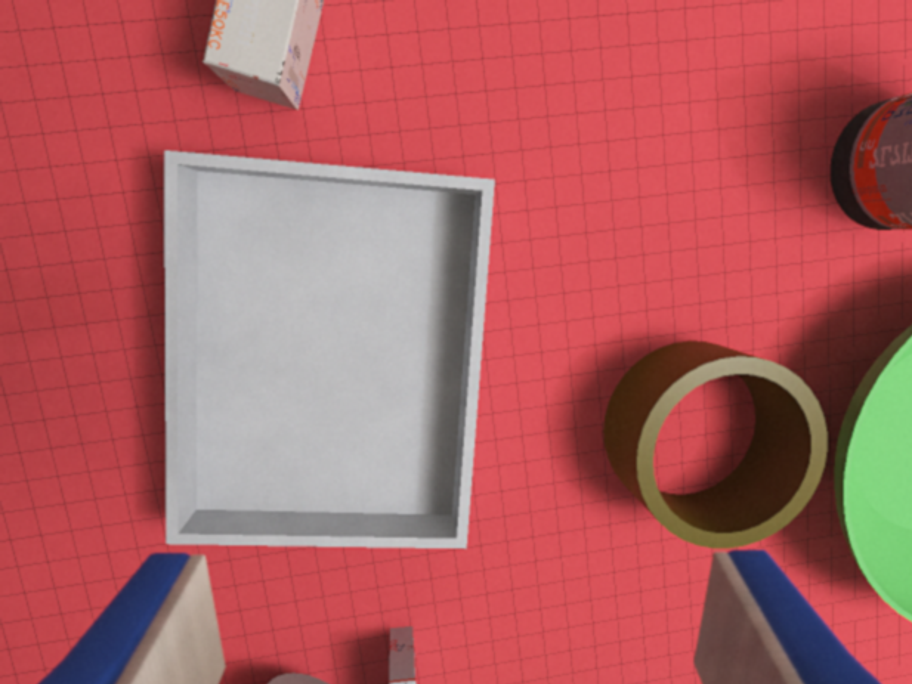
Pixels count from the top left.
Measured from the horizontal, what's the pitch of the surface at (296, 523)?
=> 90 deg
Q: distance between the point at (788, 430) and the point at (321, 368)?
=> 23 cm
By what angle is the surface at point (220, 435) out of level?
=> 0 deg
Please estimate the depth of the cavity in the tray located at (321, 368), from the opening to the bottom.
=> 3 cm
